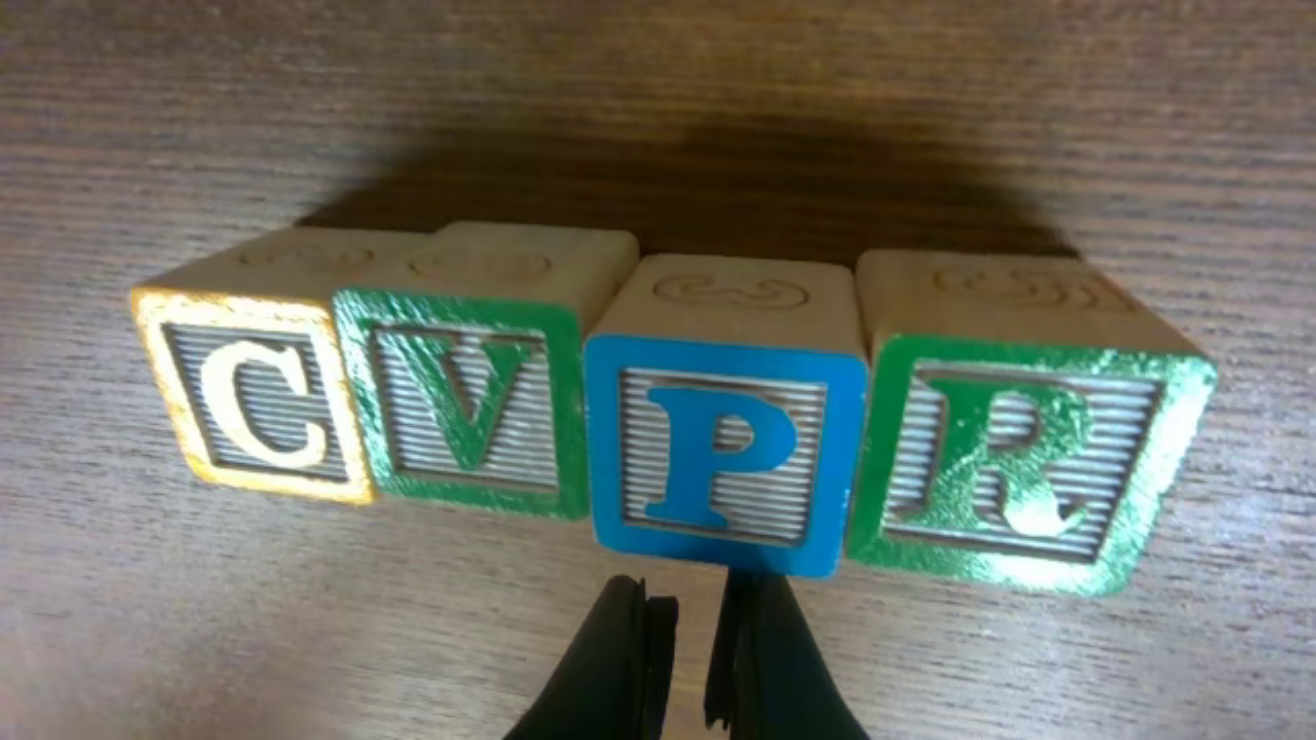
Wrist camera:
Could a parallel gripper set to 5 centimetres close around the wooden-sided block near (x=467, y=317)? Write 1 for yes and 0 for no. 1
